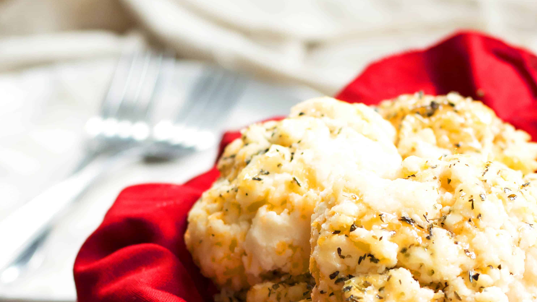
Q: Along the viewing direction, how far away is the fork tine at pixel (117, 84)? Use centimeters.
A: 57.8 cm
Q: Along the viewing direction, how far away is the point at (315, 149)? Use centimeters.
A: 34.2 cm
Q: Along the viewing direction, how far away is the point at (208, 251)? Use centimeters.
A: 34.5 cm
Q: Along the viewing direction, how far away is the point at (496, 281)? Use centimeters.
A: 30.8 cm
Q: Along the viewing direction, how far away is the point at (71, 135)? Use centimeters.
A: 55.9 cm
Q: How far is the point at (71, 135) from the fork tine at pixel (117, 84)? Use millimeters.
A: 36 mm
